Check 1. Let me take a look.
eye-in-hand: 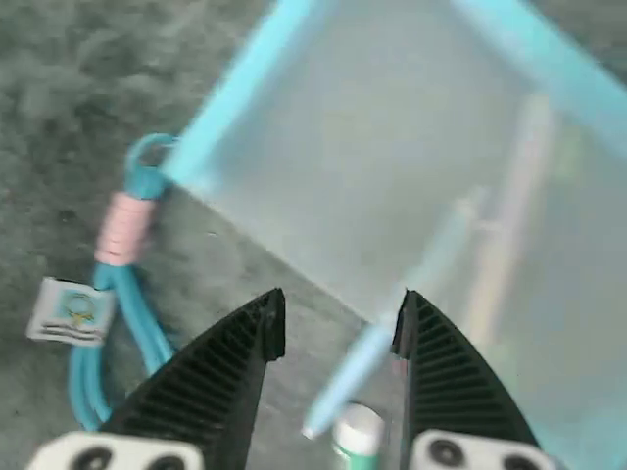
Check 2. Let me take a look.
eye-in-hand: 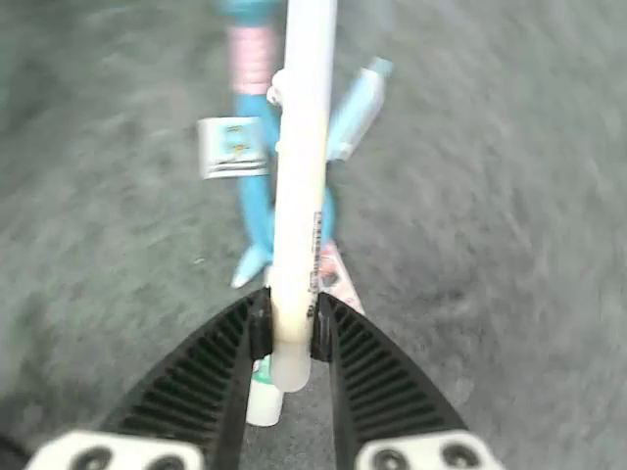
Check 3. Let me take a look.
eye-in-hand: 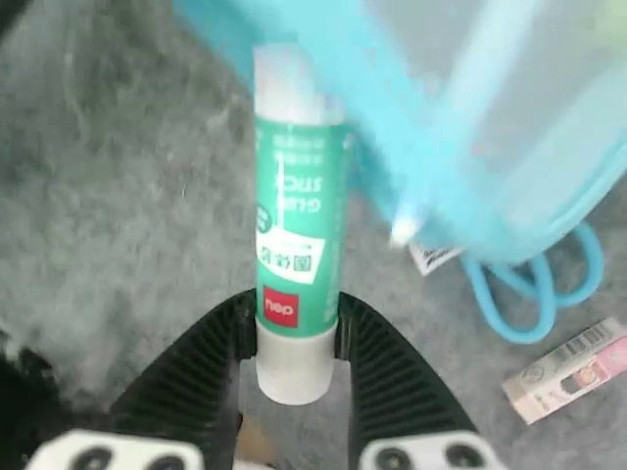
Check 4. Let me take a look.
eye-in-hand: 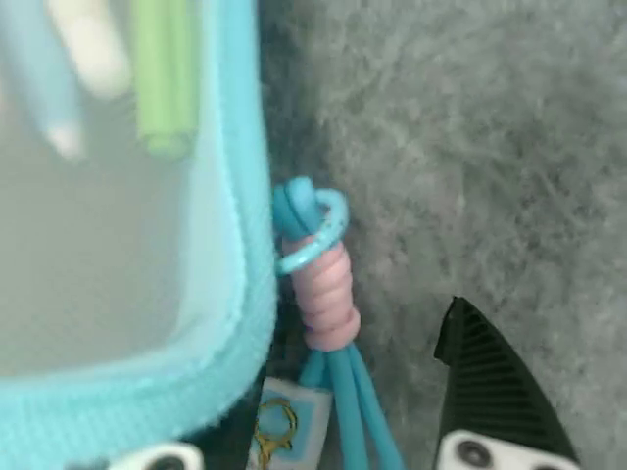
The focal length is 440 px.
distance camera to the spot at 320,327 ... 0.110m
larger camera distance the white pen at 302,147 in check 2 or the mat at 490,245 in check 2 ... the mat
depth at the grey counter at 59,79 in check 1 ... 0.179m
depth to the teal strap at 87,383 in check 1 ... 0.213m
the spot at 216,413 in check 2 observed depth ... 0.086m
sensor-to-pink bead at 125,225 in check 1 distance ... 0.193m
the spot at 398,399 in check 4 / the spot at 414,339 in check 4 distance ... 0.018m
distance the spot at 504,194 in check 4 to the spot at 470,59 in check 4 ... 0.046m
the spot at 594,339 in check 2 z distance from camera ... 0.277m
